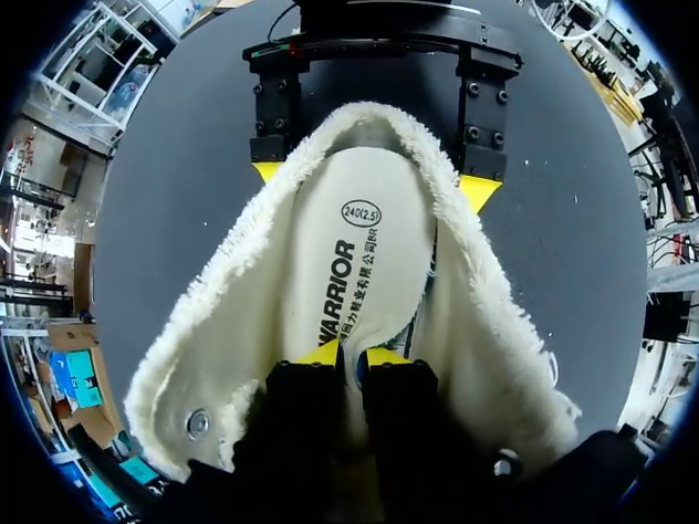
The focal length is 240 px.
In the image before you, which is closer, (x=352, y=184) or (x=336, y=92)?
(x=352, y=184)

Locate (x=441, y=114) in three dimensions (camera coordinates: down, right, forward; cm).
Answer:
(-9.5, 6.0, 12.1)

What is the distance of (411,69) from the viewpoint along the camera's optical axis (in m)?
0.13

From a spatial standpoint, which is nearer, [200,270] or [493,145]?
[493,145]

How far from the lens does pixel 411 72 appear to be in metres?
0.13

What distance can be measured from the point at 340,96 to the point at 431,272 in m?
0.13

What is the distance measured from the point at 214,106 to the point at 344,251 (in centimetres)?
19.5

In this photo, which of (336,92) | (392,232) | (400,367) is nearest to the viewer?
(400,367)

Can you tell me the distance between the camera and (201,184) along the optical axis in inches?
5.76

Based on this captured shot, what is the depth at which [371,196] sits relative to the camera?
0.10 m

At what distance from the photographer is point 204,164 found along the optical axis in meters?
0.15

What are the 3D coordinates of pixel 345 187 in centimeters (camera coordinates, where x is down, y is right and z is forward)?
(-3.3, -0.2, 9.9)

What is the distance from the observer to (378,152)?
9.7cm

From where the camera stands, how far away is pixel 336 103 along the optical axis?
0.13m

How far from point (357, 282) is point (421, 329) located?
3.4 centimetres

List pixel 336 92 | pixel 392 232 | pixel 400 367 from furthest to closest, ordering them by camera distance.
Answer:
pixel 336 92, pixel 392 232, pixel 400 367

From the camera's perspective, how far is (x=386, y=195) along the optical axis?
0.10 metres

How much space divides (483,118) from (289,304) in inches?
4.73

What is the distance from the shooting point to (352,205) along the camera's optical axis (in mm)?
99

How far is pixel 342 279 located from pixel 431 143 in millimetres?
68

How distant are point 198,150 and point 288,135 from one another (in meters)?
0.12

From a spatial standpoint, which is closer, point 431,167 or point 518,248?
point 431,167

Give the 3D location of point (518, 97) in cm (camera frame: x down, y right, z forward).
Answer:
(-12.8, 13.2, 11.2)
